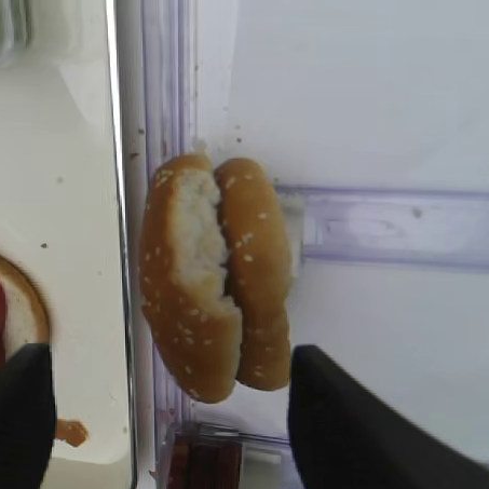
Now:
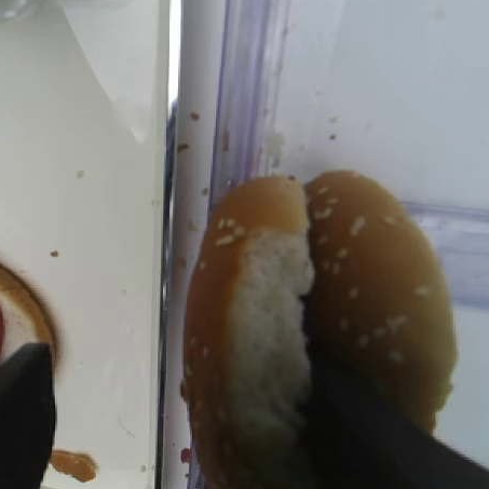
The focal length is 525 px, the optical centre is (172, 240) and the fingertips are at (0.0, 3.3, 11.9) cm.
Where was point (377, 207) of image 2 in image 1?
[243, 171]
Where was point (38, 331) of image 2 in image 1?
[33, 308]
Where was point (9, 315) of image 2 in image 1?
[10, 294]
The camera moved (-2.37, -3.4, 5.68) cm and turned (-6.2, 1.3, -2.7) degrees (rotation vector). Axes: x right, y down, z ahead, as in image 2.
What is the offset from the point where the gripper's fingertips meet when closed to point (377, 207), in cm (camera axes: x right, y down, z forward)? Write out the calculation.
Same point in image 1: (243, 171)
Lens distortion: small
With the camera's turn undone = (243, 171) rotated by (6.2, -1.3, 2.7) degrees = (237, 116)
Shift in x = 237 - 377 = -140 px
Pixels from centre = 237 - 172 = 65 px
Depth = (focal length * move right - pixels from centre * move ahead) / shift = (525 * (-2.37) - 65 * 5.68) / (-140) = (-1244.25 - 369.2) / (-140) = -1613.45 / (-140) = 11.5 cm
Right of the camera = (x - centre x) * depth / focal length = (377 - 172) * 11.5 / 525 = 4.5 cm
Down from the camera = (y - centre y) * depth / focal length = (207 - 240) * 11.5 / 525 = -0.7 cm
Offset = (right, down, depth) - fingertips = (4.5, -0.7, 11.5) - (0.0, 3.3, 11.9) = (4.5, -4.0, -0.4) cm
Would closing now pinch that exact spot? no
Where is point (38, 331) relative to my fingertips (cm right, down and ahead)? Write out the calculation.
Same point in image 1: (33, 308)
Lens distortion: small
With the camera's turn undone = (33, 308) rotated by (6.2, -1.3, 2.7) degrees = (20, 244)
Shift in y = 244 - 331 = -87 px
Pixels from centre = 244 - 240 = 4 px
Depth = (focal length * move down - pixels from centre * move ahead) / shift = (525 * (-3.4) - 4 * 5.68) / (-87) = (-1785 - 22.72) / (-87) = -1807.72 / (-87) = 20.8 cm
Right of the camera = (x - centre x) * depth / focal length = (38 - 172) * 20.8 / 525 = -5.3 cm
Down from the camera = (y - centre y) * depth / focal length = (331 - 240) * 20.8 / 525 = 3.6 cm
Offset = (right, down, depth) - fingertips = (-5.3, 3.6, 20.8) - (0.0, 3.3, 11.9) = (-5.3, 0.3, 8.9) cm
Would closing now pinch that exact spot? no
